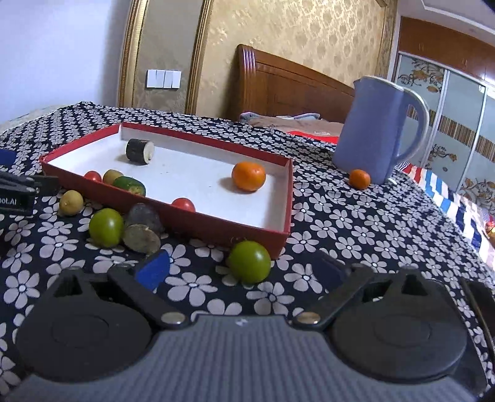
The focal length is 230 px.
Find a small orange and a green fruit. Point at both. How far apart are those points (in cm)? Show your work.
Small orange: pixel (248, 175), depth ≈ 29.1 cm
Green fruit: pixel (248, 261), depth ≈ 16.7 cm
Offset in the image plane ≈ 7.5 cm
Depth offset = 29.1 - 16.7 = 12.4 cm
Total distance = sqrt(offset in the image plane^2 + depth offset^2) = sqrt(7.5^2 + 12.4^2) = 14.5 cm
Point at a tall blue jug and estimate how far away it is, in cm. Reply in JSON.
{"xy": [368, 143], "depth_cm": 43.8}
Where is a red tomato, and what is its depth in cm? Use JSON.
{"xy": [186, 204], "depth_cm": 21.6}
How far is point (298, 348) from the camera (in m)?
0.04
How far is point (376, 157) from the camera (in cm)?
43.7
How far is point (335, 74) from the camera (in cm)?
176.2
